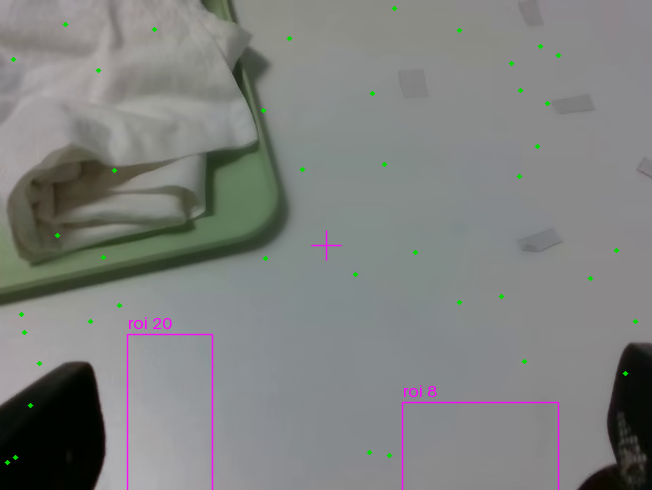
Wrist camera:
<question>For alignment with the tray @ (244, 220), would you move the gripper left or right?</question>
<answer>The answer is left.</answer>
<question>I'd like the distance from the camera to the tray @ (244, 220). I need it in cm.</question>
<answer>41.1cm, roughly.</answer>
